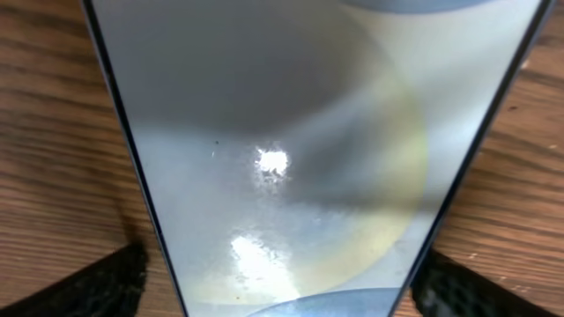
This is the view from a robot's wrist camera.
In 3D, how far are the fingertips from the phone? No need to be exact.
6 cm
